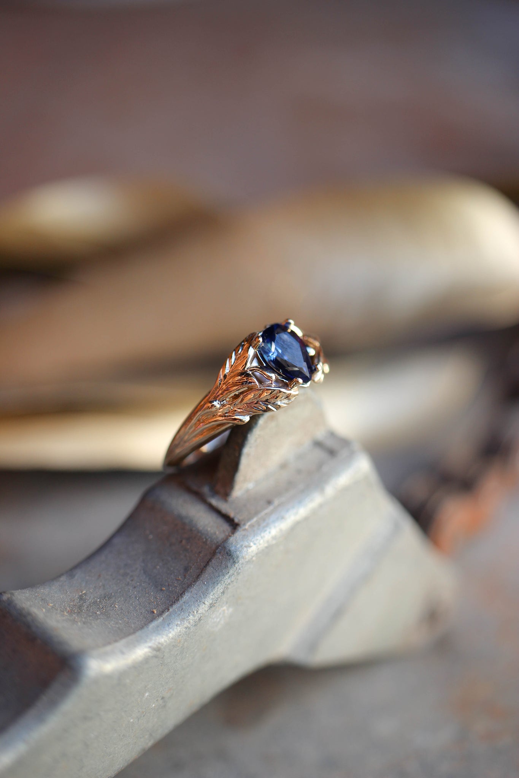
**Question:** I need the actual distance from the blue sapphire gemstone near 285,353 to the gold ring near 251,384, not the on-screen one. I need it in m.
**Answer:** 0.005 m

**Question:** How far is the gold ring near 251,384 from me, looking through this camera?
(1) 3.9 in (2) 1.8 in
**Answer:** 1

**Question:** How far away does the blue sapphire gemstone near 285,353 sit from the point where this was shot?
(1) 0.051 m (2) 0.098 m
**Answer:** 2

